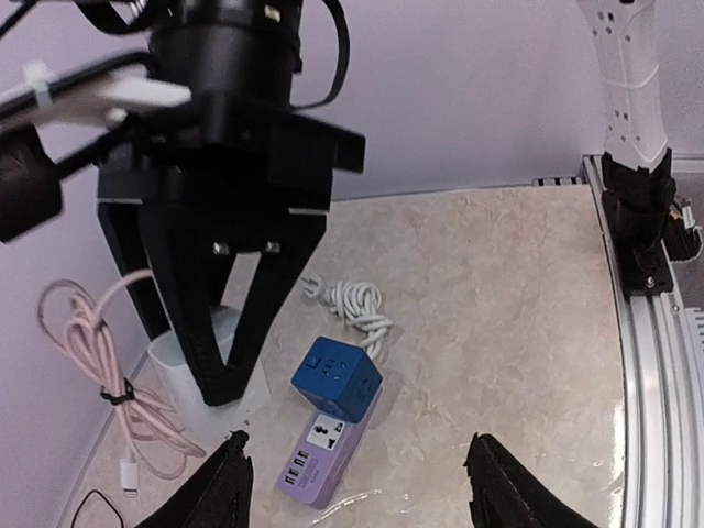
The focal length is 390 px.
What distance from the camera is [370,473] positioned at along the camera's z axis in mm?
357

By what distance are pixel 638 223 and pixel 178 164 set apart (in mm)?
490

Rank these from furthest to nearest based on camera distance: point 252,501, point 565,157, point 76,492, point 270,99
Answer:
point 565,157
point 76,492
point 252,501
point 270,99

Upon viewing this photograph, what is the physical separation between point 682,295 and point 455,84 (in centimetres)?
47.1

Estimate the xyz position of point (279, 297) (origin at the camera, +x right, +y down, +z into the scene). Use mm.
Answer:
(-26, 12, 138)

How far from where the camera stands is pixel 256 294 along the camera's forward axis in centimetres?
13.5

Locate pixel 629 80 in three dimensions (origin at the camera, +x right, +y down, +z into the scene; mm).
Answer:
(250, -166, 262)

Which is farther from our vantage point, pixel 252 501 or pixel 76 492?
pixel 76 492

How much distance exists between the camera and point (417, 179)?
757mm

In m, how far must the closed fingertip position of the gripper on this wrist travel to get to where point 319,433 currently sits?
0.311

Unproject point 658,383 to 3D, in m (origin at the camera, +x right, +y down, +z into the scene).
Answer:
(0.314, 0.122, 0.301)

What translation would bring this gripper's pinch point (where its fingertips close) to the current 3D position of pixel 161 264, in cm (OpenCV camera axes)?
(-5.7, -5.1, 0.9)

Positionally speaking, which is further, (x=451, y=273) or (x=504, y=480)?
(x=451, y=273)

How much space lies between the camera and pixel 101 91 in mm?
78

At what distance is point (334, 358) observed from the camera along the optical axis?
0.367 m

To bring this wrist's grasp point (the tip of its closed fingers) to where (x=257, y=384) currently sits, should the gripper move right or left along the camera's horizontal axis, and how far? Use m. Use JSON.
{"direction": "left", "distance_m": 0.041}

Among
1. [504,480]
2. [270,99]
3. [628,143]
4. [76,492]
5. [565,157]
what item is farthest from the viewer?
[565,157]

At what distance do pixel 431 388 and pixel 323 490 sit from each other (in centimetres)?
15.8

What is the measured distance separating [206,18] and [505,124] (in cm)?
61.8

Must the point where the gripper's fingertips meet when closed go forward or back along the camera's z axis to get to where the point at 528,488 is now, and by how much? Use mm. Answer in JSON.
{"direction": "back", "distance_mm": 30}

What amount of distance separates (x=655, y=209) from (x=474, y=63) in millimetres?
363

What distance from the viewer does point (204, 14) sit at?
10.2 centimetres

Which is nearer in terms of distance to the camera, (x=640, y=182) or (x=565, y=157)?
(x=640, y=182)

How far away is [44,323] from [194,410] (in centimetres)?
53.5

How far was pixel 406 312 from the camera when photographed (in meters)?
0.494

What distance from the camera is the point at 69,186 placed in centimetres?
50.9

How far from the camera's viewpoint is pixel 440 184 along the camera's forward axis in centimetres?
74.6
